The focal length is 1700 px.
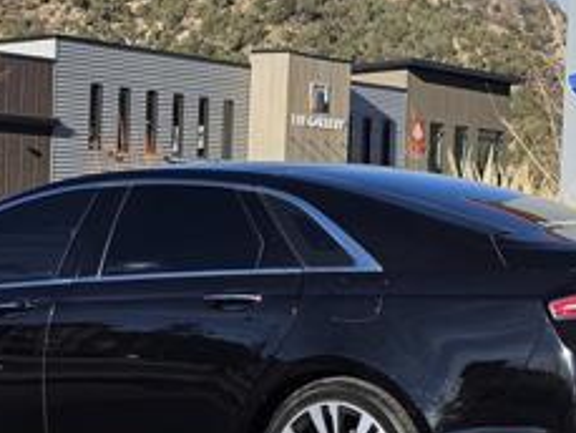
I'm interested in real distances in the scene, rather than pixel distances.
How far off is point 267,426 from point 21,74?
44.7 metres

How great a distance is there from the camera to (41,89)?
5103cm

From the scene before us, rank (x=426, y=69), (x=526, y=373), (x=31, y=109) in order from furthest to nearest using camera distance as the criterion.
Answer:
(x=426, y=69) > (x=31, y=109) > (x=526, y=373)

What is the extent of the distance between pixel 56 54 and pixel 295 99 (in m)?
8.82

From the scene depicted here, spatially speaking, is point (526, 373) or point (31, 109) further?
point (31, 109)

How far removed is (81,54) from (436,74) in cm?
1725

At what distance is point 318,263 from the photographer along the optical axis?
6682 millimetres

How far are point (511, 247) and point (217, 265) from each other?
1.22 meters

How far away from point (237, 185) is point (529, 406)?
1.66 metres

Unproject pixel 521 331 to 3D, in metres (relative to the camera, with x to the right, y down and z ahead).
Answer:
(0.85, 0.42, 6.19)

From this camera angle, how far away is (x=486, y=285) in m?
6.32

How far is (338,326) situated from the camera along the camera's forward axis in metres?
6.44

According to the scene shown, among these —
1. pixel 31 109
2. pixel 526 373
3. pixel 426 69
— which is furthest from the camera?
pixel 426 69

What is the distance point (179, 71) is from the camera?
55277mm

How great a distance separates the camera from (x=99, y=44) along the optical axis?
173ft

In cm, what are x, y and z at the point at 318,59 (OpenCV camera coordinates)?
(102, -531, 5736)

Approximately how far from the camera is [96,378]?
6.92m

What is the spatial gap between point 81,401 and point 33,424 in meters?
0.26

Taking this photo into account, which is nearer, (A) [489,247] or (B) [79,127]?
(A) [489,247]

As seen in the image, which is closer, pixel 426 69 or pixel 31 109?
pixel 31 109

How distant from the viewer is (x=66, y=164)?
5204cm

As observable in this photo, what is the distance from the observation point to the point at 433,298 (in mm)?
6373

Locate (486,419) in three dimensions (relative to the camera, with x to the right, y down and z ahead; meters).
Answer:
(0.73, 0.74, 6.18)
